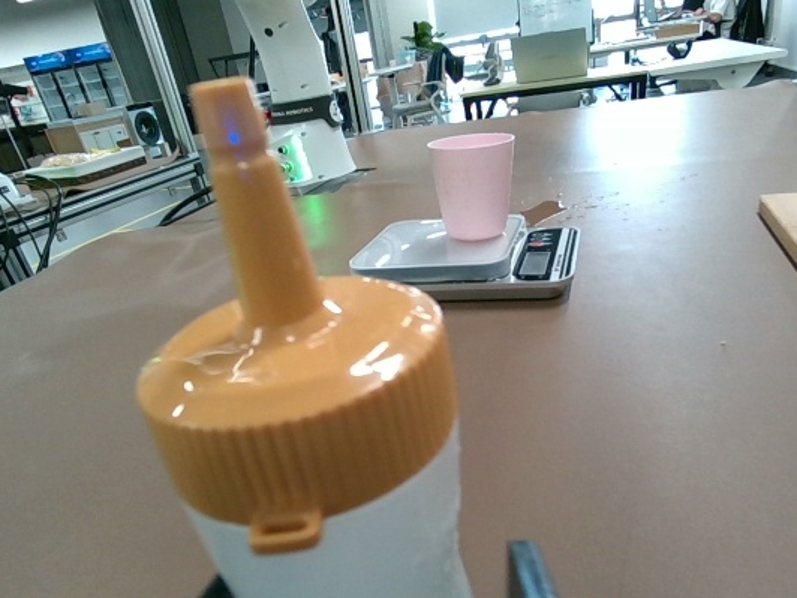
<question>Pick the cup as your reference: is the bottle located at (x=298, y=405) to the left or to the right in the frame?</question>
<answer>Left.</answer>
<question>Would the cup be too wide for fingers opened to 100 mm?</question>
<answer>No.</answer>
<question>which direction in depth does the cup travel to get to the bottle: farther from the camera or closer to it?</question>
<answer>Closer.</answer>
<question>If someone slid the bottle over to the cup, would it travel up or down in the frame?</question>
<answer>Up.</answer>
